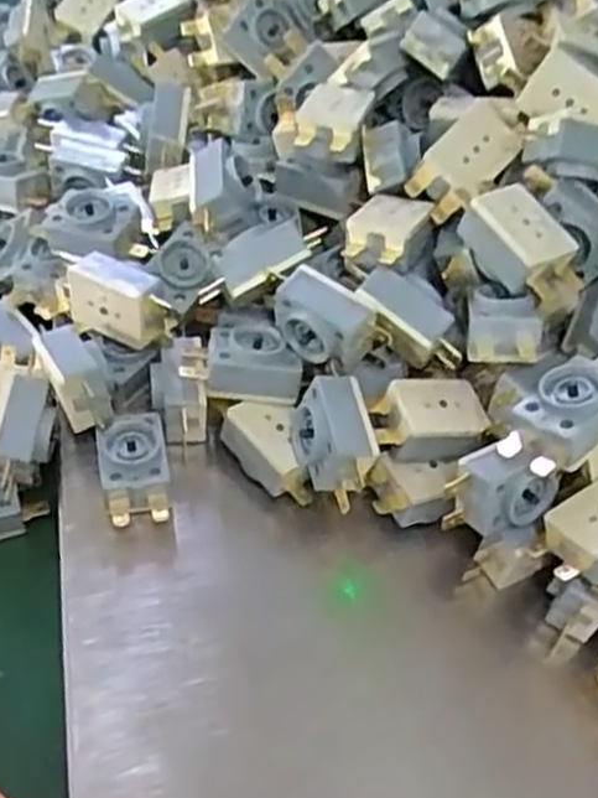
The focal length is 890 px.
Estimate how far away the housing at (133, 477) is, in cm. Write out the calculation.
Edge pixels: (141, 413), (156, 523)
True size: about 4.3 cm
Size in the image = sqrt((156 - 141)^2 + (523 - 413)^2) = 111 px
Distance from the camera = focal length * true size / size in the image = 890 * 4.3 / 111 = 34.5 cm
